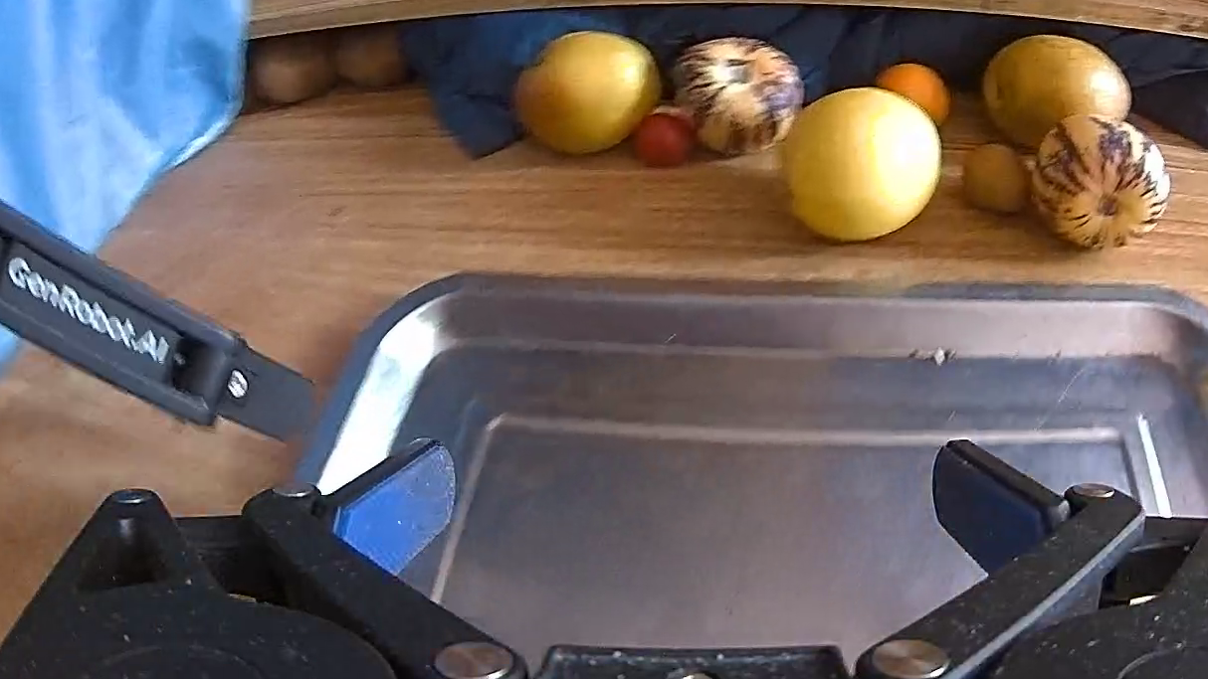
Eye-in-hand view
To switch this shot from landscape to portrait, suppose you rotate it a quarter turn to the right, clockwise. Would the small orange at pixel (919, 83) then sit below or above the striped melon at pixel (1102, 181)? -> above
The large round yellow fruit at pixel (859, 159) lands on which side, right or left, if the image is flipped top-to-bottom? -> right
If the striped melon at pixel (1102, 181) is nudged a bit to the left in the camera view, does the horizontal gap between it and the large round yellow fruit at pixel (859, 159) shrink? -> yes
